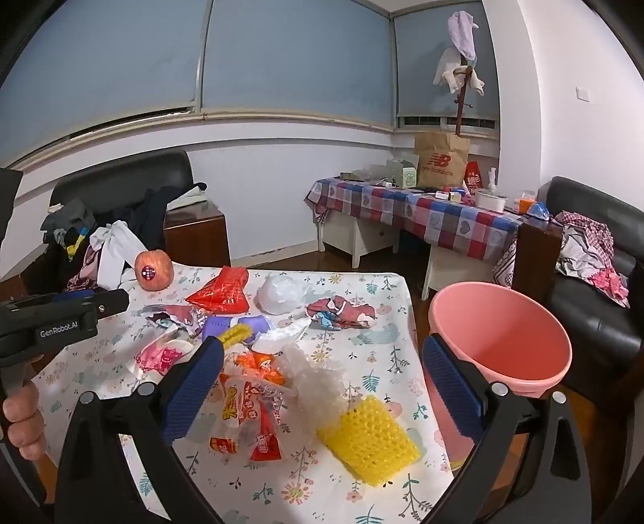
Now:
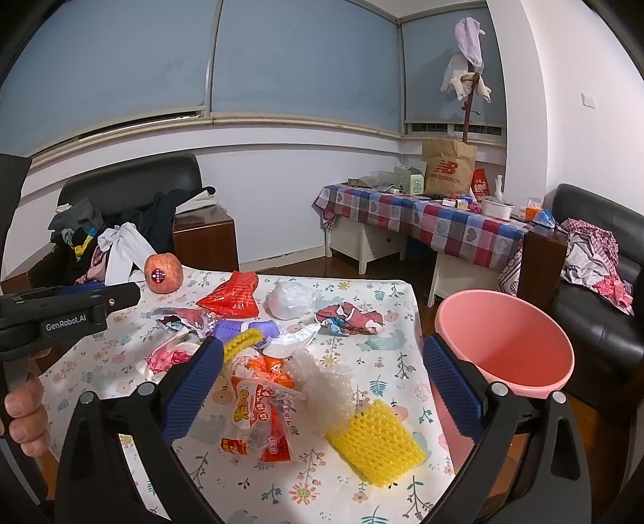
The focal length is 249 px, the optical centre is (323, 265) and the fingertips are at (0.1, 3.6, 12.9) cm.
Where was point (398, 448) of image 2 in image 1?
[392, 445]
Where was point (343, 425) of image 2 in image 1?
[335, 421]
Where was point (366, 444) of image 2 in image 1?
[358, 442]
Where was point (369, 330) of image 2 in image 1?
[361, 324]
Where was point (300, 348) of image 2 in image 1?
[290, 344]
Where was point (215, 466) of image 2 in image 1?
[205, 466]
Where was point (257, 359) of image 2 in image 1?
[246, 355]
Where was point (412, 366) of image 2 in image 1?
[405, 360]
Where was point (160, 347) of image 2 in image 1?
[150, 344]
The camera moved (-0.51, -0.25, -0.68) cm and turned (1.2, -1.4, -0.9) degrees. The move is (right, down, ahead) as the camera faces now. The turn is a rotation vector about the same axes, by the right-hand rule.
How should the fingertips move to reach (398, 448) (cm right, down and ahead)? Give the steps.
In image 1: (392, 445)
Lens distortion: too large to triangulate
Estimated depth ≈ 15.8 cm
Right of the camera ≈ 6.2 cm
Down from the camera ≈ 15.1 cm
Offset = (right, down, depth) − fingertips = (6.2, 15.1, 15.8) − (0.1, 3.6, 12.9) = (6.1, 11.5, 2.9) cm
Between the fingers? no
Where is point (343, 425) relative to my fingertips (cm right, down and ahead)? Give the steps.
In image 1: (335, 421)
Lens distortion: too large to triangulate
Estimated depth ≈ 17.9 cm
Right of the camera ≈ 1.7 cm
Down from the camera ≈ 13.5 cm
Offset = (right, down, depth) − fingertips = (1.7, 13.5, 17.9) − (0.1, 3.6, 12.9) = (1.6, 9.9, 5.0) cm
Between the fingers? no
